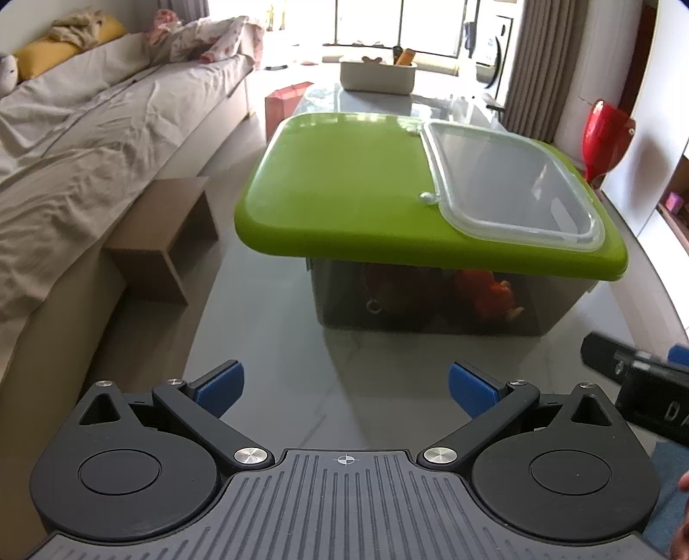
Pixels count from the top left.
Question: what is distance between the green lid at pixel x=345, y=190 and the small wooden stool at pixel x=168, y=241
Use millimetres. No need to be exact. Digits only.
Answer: 590

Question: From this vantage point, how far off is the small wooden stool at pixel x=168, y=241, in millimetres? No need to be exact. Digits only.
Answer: 670

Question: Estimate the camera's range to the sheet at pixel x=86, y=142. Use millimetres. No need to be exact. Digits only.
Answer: 633

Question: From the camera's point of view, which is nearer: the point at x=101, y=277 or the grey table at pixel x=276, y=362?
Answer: grey table at pixel x=276, y=362

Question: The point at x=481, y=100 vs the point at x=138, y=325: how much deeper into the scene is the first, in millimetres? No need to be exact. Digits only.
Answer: 750

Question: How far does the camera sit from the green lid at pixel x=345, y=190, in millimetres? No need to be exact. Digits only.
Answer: 247

